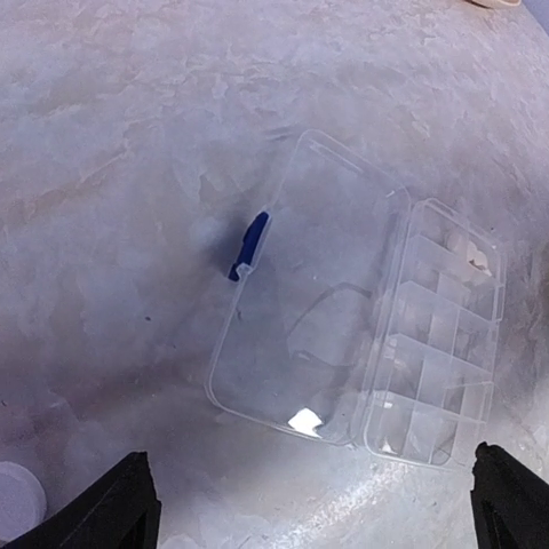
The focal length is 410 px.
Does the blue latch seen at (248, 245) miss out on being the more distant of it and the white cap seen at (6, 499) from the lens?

No

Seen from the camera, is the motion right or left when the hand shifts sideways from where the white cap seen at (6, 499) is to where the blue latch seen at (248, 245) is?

Right

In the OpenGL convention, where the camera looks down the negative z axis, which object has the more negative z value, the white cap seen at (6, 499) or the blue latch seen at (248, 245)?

The blue latch

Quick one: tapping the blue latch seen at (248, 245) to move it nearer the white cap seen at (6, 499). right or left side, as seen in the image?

Right

